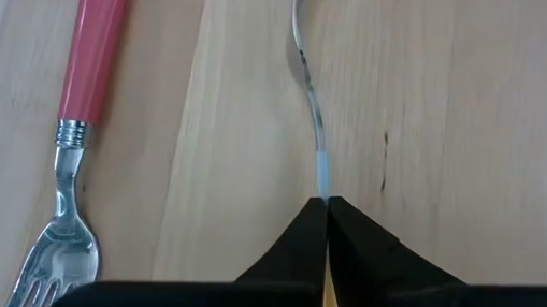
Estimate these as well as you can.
Prompt: Checking: how far is the pink-handled fork at <78, 136> from my camera right now?
Response: ~0.126 metres.

Prompt: Looking at this photo, what's the depth of the spot at pixel <188, 161>?
Response: ~0.126 metres.

Prompt: How far off is the spot at pixel <232, 247> from whoever took this picture?
Response: ~0.121 metres.

